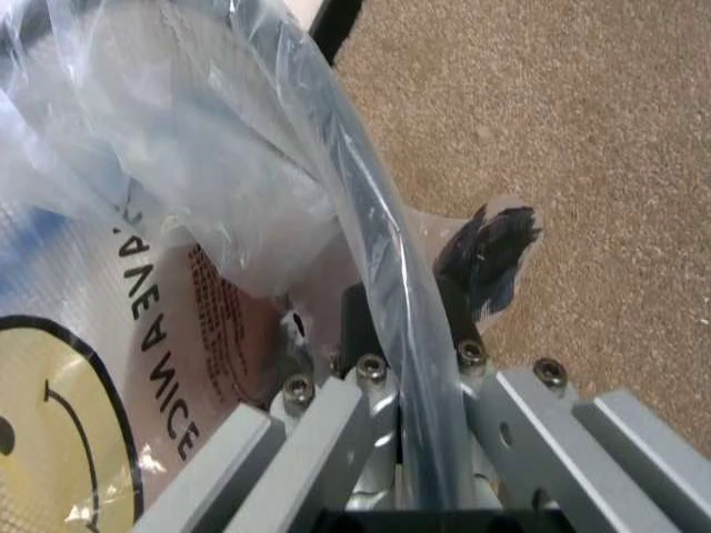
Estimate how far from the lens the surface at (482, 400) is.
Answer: 89 mm
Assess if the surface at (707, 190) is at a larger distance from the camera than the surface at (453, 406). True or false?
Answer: True
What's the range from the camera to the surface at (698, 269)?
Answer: 252 mm
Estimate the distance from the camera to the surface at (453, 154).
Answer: 365 mm
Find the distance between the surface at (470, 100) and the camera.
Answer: 359 mm
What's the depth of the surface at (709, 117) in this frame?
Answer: 256 mm
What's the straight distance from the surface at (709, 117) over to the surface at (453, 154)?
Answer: 188 mm
